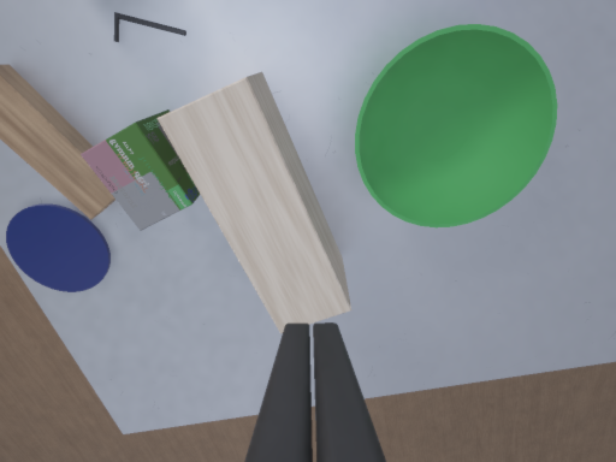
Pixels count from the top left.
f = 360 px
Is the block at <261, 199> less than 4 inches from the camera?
no

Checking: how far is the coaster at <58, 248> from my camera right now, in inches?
about 12.9 inches

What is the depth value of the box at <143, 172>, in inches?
about 9.4 inches

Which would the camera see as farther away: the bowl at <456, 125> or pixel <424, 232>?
pixel <424, 232>

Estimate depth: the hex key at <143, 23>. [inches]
about 10.0 inches

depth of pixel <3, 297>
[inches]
about 52.8 inches

